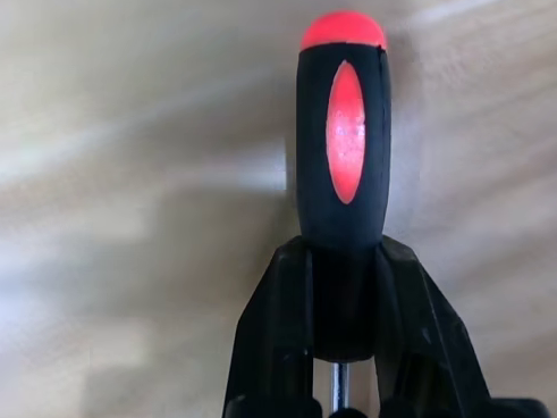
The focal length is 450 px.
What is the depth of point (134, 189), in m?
0.12
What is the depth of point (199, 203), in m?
0.12
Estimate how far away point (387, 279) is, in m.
0.10
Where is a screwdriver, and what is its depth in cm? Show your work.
Pixel: (340, 169)
Edges: (298, 211), (385, 211)
Span in the image = 385 − 298 = 87 px
True span ≈ 2.0 cm
Distance = focal length × true span / span in the image = 450 × 2.0 / 87 = 10.3 cm
